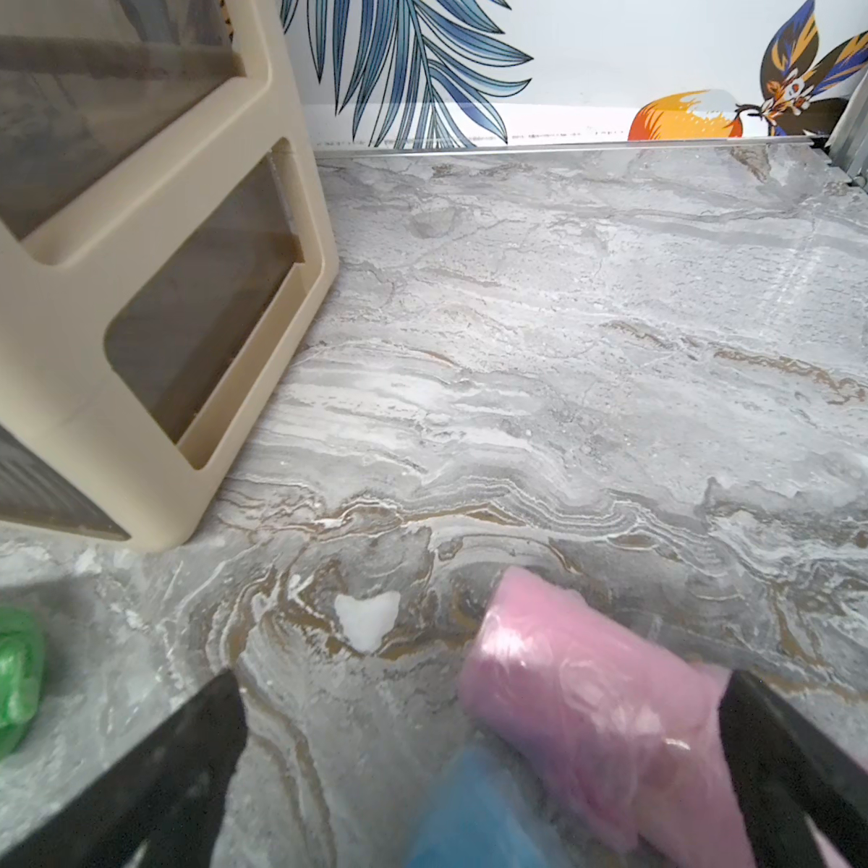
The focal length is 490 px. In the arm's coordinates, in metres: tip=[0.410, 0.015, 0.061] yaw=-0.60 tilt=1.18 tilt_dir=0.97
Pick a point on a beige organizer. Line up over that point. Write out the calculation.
Beige organizer: pixel (77, 245)
Where the gripper would land: (488, 753)
Error right in the picture ≈ -0.100 m
Error up in the picture ≈ 0.081 m
Picture right, in the arm's axes = (cos(yaw), sin(yaw)) = (cos(-0.60), sin(-0.60)) = (0.825, -0.565)
Picture up, in the arm's axes = (-sin(yaw), cos(yaw)) = (0.565, 0.825)
Move = error right * picture right + error up * picture up = -0.100 * (0.825, -0.565) + 0.081 * (0.565, 0.825) = (-0.037, 0.123) m
Goal = tip + move = (0.410, 0.015) + (-0.037, 0.123) = (0.373, 0.138) m
Distance to move = sqrt((-0.037)^2 + 0.123^2) = 0.128 m
Already lined up (within 0.02 m)? 0.128 >= 0.02, so no
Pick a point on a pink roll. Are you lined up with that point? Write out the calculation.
Pink roll: pixel (607, 712)
Where the gripper would land: (488, 753)
Error right in the picture ≈ 0.029 m
Error up in the picture ≈ 0.004 m
Picture right, in the arm's axes = (cos(yaw), sin(yaw)) = (cos(-0.60), sin(-0.60)) = (0.825, -0.565)
Picture up, in the arm's axes = (-sin(yaw), cos(yaw)) = (0.565, 0.825)
Move = error right * picture right + error up * picture up = 0.029 * (0.825, -0.565) + 0.004 * (0.565, 0.825) = (0.026, -0.013) m
Goal = tip + move = (0.410, 0.015) + (0.026, -0.013) = (0.436, 0.002) m
Distance to move = sqrt(0.026^2 + (-0.013)^2) = 0.029 m
Lined up (within 0.02 m)? 0.029 >= 0.02, so no
